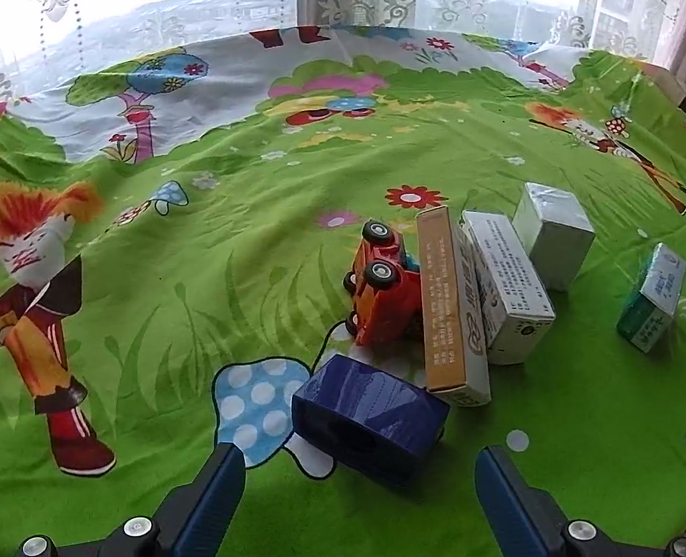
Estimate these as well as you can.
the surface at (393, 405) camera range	12.2 cm.
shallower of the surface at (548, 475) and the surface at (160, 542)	The surface at (160, 542).
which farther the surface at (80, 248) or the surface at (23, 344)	The surface at (80, 248).
